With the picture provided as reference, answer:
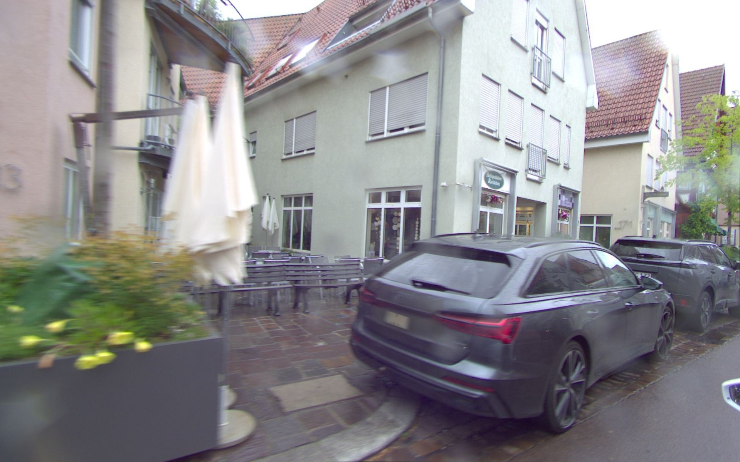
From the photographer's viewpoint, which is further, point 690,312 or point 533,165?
point 533,165

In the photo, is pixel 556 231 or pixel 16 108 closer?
pixel 16 108

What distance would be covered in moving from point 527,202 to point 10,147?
11894mm

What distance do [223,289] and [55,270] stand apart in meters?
1.14

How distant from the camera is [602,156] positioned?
17692mm

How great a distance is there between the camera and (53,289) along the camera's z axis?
7.55 ft

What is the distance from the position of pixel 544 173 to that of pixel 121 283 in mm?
12631

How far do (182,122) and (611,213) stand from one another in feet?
62.0

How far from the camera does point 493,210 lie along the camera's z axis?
10690mm

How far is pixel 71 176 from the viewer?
6031 millimetres

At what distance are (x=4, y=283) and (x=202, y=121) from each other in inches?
65.5

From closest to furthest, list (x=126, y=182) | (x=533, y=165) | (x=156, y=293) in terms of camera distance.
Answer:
(x=156, y=293) < (x=126, y=182) < (x=533, y=165)

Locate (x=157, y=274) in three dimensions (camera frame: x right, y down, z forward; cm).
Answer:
(-148, 27, 259)

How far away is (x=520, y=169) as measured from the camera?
11285 millimetres

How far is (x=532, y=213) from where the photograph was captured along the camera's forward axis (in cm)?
1273

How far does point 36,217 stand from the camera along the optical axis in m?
4.90

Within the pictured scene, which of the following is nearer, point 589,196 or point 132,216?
point 132,216

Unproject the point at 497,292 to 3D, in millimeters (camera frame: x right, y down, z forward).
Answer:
(955, 427, 2898)

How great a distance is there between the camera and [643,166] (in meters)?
17.4

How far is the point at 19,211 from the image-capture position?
15.8ft

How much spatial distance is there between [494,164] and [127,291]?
9556mm

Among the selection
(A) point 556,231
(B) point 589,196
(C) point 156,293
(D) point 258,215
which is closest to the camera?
(C) point 156,293

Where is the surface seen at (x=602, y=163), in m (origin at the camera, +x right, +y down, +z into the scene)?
(10.73, -3.17, 17.68)
